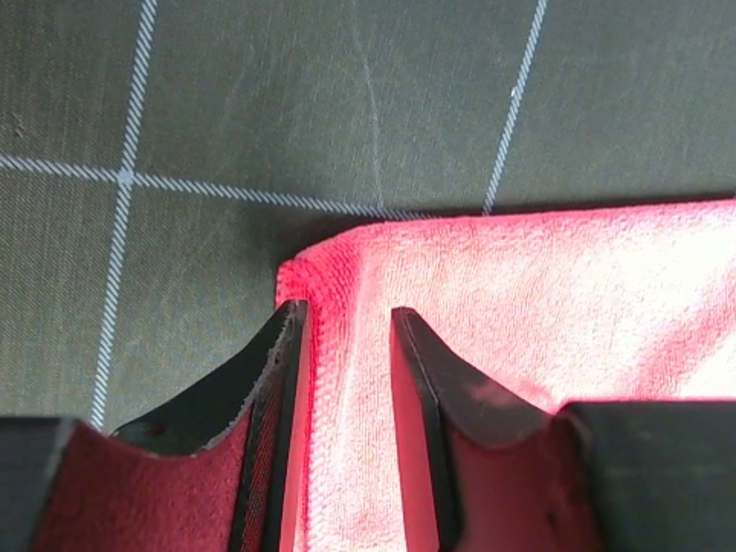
How much left-right adjustment before the fingers are lined up with the towel near 715,300 (centimeters)?
right 13.6 cm

Given the gripper's current pointing direction, how far ahead of the fingertips is the towel near 715,300 (centimeters)?
4.3 cm

